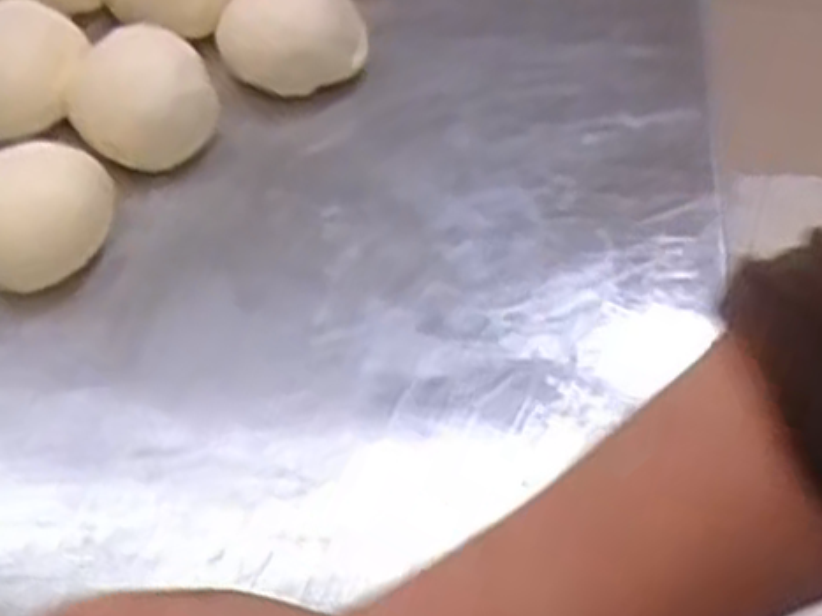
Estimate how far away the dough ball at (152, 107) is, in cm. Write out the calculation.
Edges: (65, 101), (219, 101)
True size: about 6.5 cm
Size in pixels = 219 - 65 = 154 px
Focal length: about 1270 px
Depth = focal length * true size / size in pixels = 1270 * 6.5 / 154 = 53.6 cm
